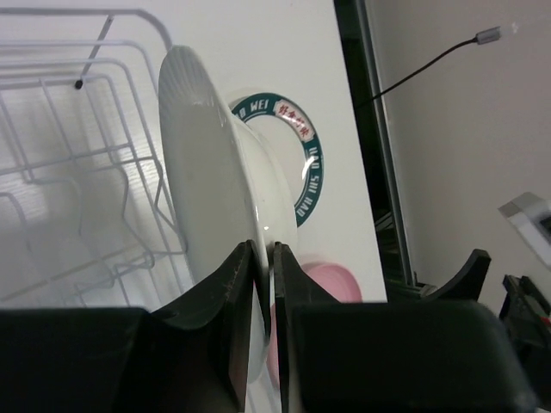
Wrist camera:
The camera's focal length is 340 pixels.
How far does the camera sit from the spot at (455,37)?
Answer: About 60.9 cm
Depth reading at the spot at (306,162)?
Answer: About 47.4 cm
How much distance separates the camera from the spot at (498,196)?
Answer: About 64.6 cm
